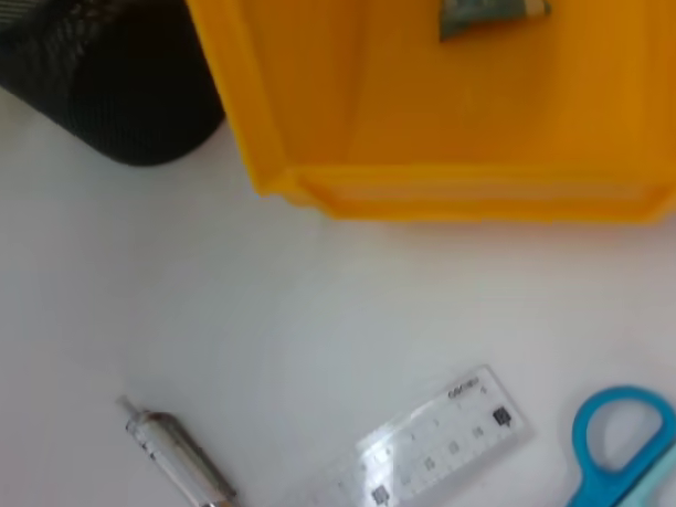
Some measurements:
[request] How far away from the viewer does the spot at <447, 194> sit? Use cm.
[reply] 21.8 centimetres
[request] How far away from the viewer does the spot at <225, 28> sit? Use cm.
[reply] 17.9 centimetres
[request] How far away from the viewer does the spot at <1, 485> sit? Use cm.
[reply] 27.5 centimetres
[request] How far away from the viewer does the spot at <6, 53> sit? Use cm.
[reply] 21.6 centimetres
